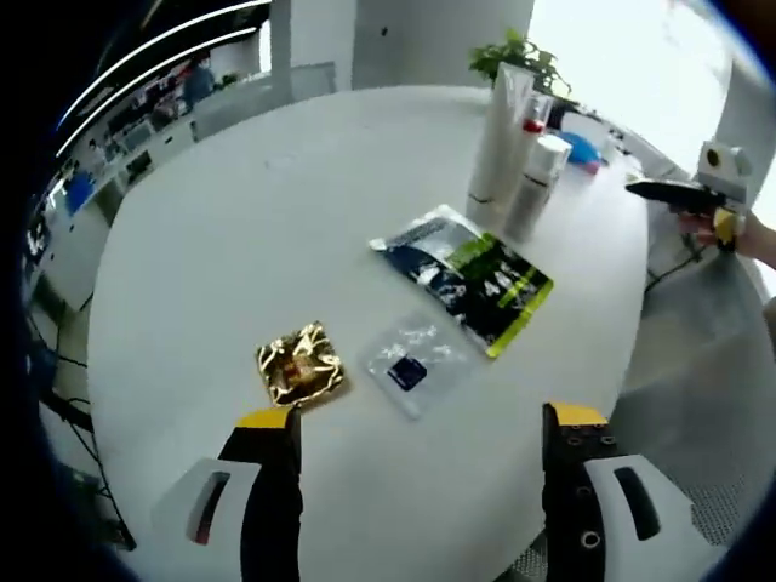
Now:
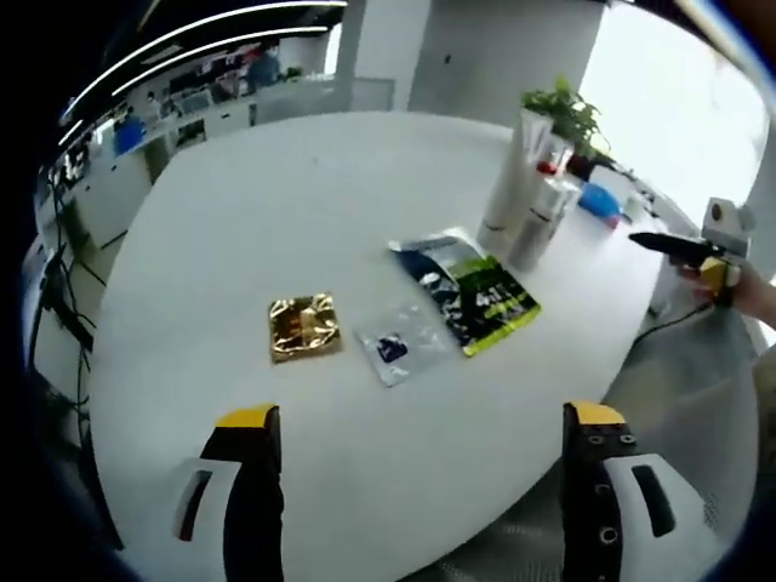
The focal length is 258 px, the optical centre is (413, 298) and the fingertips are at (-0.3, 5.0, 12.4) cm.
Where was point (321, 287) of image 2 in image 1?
[309, 320]
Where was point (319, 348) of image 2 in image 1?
[325, 393]
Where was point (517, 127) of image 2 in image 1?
[497, 88]
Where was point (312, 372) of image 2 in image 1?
[324, 423]
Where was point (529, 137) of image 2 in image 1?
[513, 96]
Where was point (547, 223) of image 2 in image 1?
[545, 188]
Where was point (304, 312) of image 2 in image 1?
[297, 353]
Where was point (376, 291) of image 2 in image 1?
[372, 305]
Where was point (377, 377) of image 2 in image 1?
[399, 411]
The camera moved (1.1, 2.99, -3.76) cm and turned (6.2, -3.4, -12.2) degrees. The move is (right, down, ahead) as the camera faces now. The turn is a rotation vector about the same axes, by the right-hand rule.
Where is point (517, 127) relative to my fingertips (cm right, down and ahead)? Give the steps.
In image 1: (497, 88)
Lens distortion: too large to triangulate
Depth by eye ≈ 20.6 cm
Right of the camera ≈ 10.7 cm
Down from the camera ≈ -17.5 cm
From the fingertips = (right, down, depth) - fingertips = (10.7, -17.5, 20.6) - (-0.3, 5.0, 12.4) = (11.0, -22.5, 8.2) cm
Between the fingers? no
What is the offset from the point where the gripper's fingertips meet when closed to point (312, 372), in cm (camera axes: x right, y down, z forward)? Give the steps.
In image 1: (324, 423)
Lens distortion: too large to triangulate
Depth by eye ≈ 18.7 cm
Right of the camera ≈ -8.0 cm
Down from the camera ≈ 5.9 cm
From the fingertips = (right, down, depth) - fingertips = (-8.0, 5.9, 18.7) - (-0.3, 5.0, 12.4) = (-7.7, 0.9, 6.3) cm
Between the fingers? no
